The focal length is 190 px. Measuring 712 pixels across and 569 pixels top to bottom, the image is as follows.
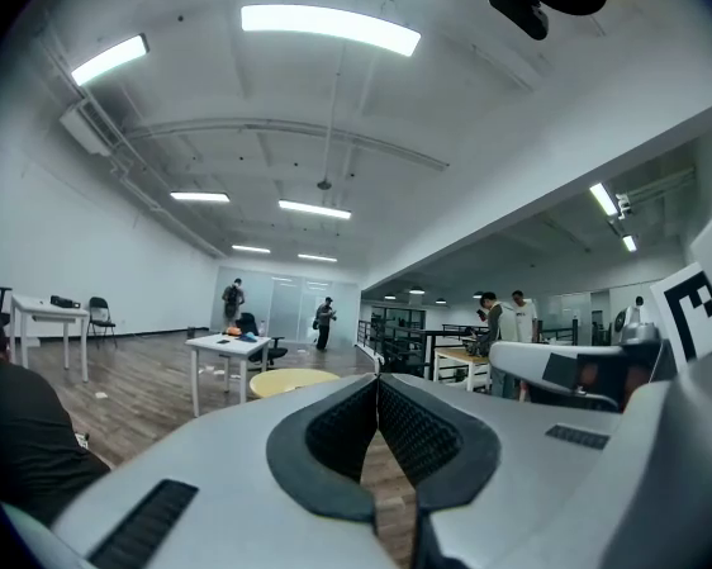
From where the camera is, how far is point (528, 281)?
517.4 centimetres

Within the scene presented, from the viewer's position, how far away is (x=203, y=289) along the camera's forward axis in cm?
579.8

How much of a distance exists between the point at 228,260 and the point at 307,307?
3484 millimetres

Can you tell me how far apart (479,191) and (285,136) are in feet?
9.65

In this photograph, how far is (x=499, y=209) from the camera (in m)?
1.51

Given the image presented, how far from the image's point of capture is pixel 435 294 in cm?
733.9

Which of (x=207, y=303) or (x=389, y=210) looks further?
(x=207, y=303)

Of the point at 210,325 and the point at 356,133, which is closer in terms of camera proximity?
the point at 356,133

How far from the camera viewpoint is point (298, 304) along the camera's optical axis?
6.83 metres

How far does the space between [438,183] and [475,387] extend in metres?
3.52

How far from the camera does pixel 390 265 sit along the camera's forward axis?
4.56m

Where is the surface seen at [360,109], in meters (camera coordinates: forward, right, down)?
(1.840, 0.001, -2.128)

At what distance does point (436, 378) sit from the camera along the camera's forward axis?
2537 millimetres

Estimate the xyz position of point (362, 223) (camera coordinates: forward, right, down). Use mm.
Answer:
(5367, 184, -1759)

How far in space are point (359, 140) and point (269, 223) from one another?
4636 millimetres

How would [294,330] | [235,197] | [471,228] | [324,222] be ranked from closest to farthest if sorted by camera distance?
[471,228] → [235,197] → [324,222] → [294,330]

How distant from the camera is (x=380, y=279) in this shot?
17.191 feet

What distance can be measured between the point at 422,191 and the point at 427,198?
299 millimetres

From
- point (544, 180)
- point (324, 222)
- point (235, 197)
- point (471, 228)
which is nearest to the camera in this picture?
point (544, 180)

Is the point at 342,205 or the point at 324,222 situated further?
the point at 324,222

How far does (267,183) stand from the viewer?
3794 millimetres

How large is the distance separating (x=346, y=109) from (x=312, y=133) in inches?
23.16

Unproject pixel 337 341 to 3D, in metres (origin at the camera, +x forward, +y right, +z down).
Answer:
(6.880, -0.689, 2.088)
